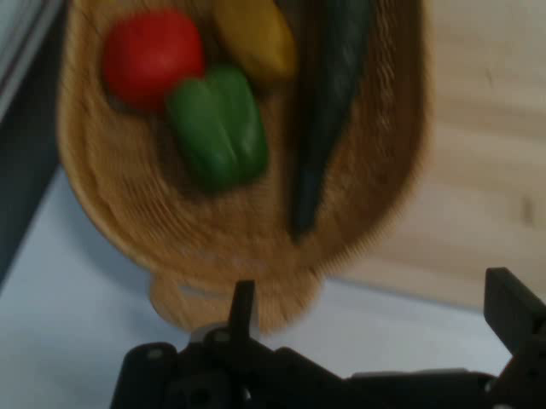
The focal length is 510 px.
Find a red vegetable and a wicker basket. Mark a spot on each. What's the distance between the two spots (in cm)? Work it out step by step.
Red vegetable: at (151, 55), depth ≈ 37.4 cm
Wicker basket: at (129, 230), depth ≈ 37.9 cm
Offset across the image ≈ 12.8 cm
Depth offset = 37.9 - 37.4 = 0.5 cm
Total distance = √(offset across the image² + depth offset²) = √(12.8² + 0.5²) = 12.8 cm
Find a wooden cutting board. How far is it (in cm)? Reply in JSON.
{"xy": [478, 169], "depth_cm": 41.2}
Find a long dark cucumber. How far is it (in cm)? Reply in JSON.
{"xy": [329, 101], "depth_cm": 37.4}
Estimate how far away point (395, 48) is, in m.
0.405
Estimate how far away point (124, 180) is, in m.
0.403
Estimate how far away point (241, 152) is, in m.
0.374
